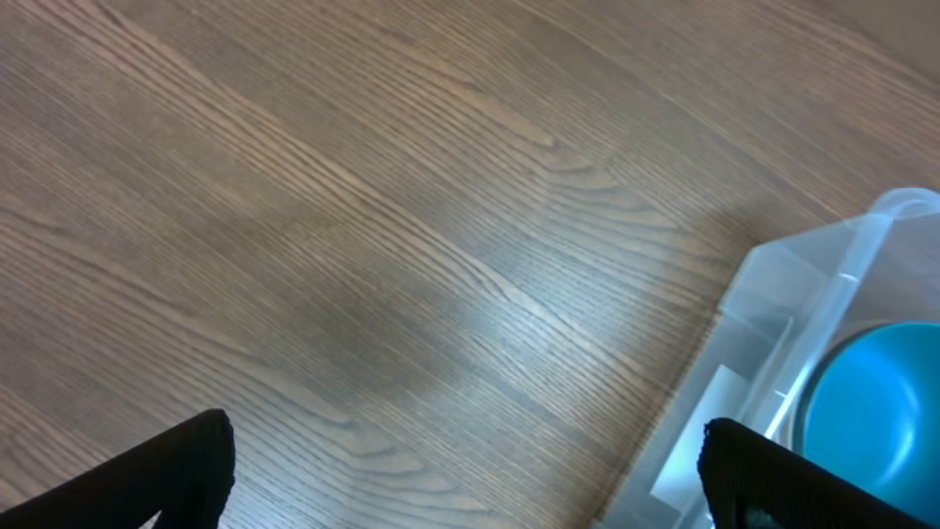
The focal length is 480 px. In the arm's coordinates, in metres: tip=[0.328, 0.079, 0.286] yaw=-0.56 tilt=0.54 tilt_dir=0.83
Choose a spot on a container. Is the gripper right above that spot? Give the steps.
Container: pixel (840, 279)
Where the gripper would land: (431, 333)
Offset right in the image: about 0.236 m
Offset up in the image: about 0.041 m
Image right, in the arm's axes = (cos(yaw), sin(yaw)) = (cos(-0.56), sin(-0.56)) = (0.847, -0.531)
Image up, in the arm's axes = (-sin(yaw), cos(yaw)) = (0.531, 0.847)
Move = offset right * image right + offset up * image up = 0.236 * (0.847, -0.531) + 0.041 * (0.531, 0.847) = (0.222, -0.091) m
New position = tip + move = (0.328, 0.079) + (0.222, -0.091) = (0.550, -0.012) m
Length of the move = sqrt(0.222^2 + (-0.091)^2) = 0.240 m
Lined up (within 0.02 m)? 0.240 >= 0.02, so no
